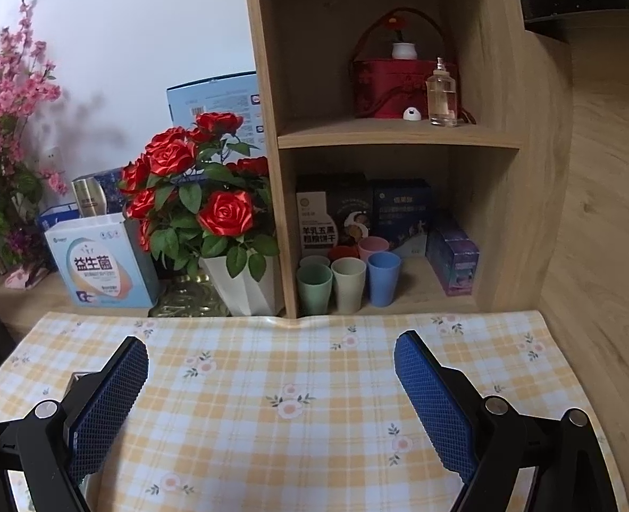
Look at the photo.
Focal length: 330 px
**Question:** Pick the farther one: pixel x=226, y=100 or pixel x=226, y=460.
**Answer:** Pixel x=226, y=100.

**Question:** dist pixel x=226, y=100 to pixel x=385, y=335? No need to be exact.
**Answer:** ~25 inches

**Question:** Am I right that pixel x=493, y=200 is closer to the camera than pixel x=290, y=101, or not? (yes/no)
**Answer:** yes

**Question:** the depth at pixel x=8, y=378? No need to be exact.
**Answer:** The camera is 18 inches from pixel x=8, y=378.

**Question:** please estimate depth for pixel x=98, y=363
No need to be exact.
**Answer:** Roughly 21 inches.

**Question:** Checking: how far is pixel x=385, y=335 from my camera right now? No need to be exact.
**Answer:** The camera is 24 inches from pixel x=385, y=335.

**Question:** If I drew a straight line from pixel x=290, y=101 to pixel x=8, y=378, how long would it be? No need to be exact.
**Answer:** Best guess: 36 inches.

